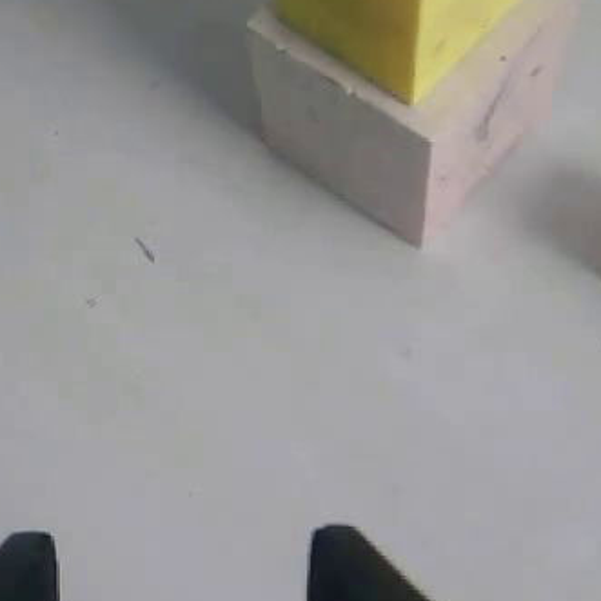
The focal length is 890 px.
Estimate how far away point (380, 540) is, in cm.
32.1
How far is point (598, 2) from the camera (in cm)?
37.2
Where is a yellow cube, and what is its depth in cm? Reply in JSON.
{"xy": [398, 9], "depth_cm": 25.3}
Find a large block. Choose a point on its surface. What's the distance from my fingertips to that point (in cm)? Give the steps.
Where the fingertips would meet: at (182, 597), depth ≈ 12.0 cm
Large block: at (405, 164), depth ≈ 30.5 cm
Forward = object depth − fingertip depth = 30.5 − 12.0 = 18.5 cm
Right of the fingertips ≈ 7.8 cm
Down from the fingertips ≈ -9.6 cm
Total distance = √(forward² + right² + down²) = √(18.5² + 7.8² + (-9.6)²) = 22.3 cm
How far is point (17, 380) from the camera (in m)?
0.375
